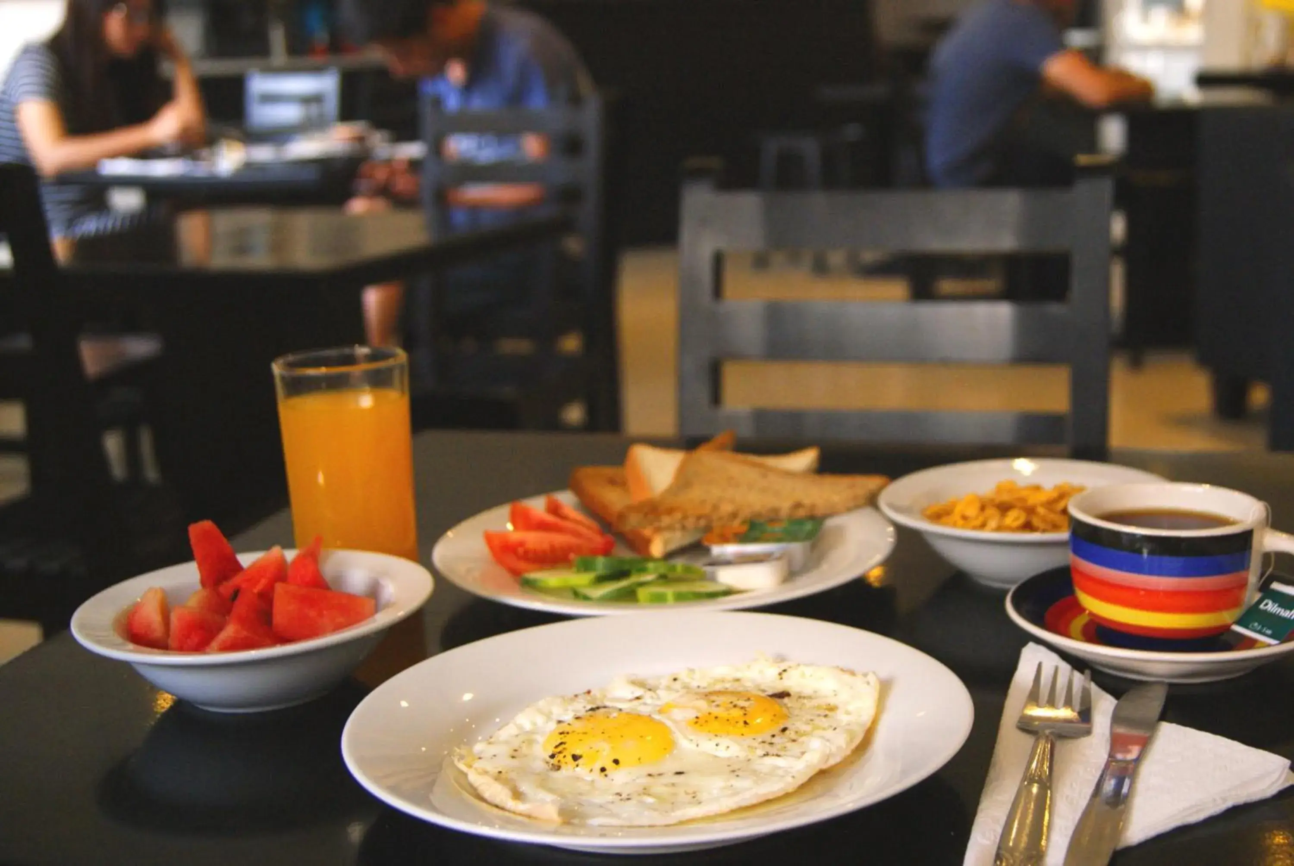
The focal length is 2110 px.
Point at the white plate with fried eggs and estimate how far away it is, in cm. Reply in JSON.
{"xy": [657, 730], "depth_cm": 85.6}
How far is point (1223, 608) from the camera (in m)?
0.94
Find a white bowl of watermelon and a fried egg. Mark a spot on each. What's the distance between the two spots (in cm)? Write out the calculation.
White bowl of watermelon: at (252, 623), depth ≈ 93.7 cm
Fried egg: at (672, 743), depth ≈ 85.0 cm
Offset across the image ≈ 18.9 cm
Depth offset = 93.7 - 85.0 = 8.7 cm
Straight-line distance = √(offset across the image² + depth offset²) = √(18.9² + 8.7²) = 20.8 cm
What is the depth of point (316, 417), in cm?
111.4
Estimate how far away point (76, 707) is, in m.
0.94
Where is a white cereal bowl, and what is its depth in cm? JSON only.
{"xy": [263, 664], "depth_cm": 89.9}
